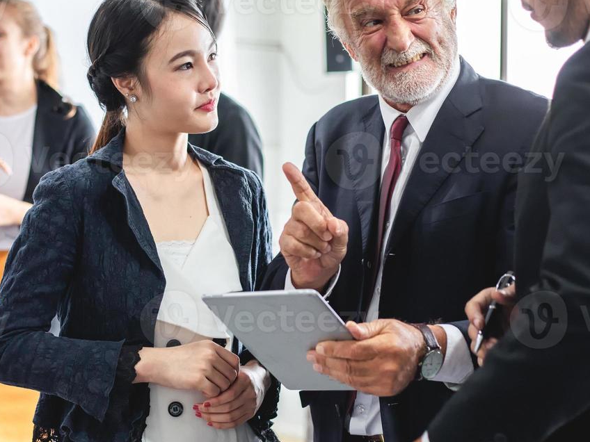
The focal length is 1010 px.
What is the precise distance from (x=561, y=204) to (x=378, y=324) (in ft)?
1.53

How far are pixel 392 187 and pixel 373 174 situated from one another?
0.19ft

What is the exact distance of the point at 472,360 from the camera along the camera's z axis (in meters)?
1.74

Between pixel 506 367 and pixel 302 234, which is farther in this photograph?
pixel 302 234

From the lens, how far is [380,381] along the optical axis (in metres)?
1.63

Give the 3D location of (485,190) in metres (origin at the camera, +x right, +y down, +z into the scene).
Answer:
(0.33, -0.05, 1.80)

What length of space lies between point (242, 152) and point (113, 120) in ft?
3.03

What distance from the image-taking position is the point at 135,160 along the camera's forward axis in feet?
6.63

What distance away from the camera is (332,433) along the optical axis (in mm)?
1927

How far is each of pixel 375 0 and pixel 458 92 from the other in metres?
0.24

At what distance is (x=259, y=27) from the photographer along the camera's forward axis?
549cm

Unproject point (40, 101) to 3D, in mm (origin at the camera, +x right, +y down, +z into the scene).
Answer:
(-921, -433, 3576)

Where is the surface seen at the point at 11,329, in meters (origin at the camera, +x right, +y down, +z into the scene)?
(-0.52, 0.20, 1.82)

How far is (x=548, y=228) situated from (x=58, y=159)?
2461mm

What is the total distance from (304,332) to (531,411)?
0.43 m

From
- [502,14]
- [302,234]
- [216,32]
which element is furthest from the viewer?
[502,14]

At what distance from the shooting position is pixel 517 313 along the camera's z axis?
1348mm

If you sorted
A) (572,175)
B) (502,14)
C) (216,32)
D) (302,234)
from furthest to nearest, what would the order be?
(502,14) > (216,32) > (302,234) > (572,175)

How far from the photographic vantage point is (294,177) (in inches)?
68.0

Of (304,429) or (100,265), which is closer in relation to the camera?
(100,265)

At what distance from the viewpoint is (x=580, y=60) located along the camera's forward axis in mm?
1318

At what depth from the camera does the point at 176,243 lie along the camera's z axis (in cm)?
193

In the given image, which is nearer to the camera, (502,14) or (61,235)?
(61,235)
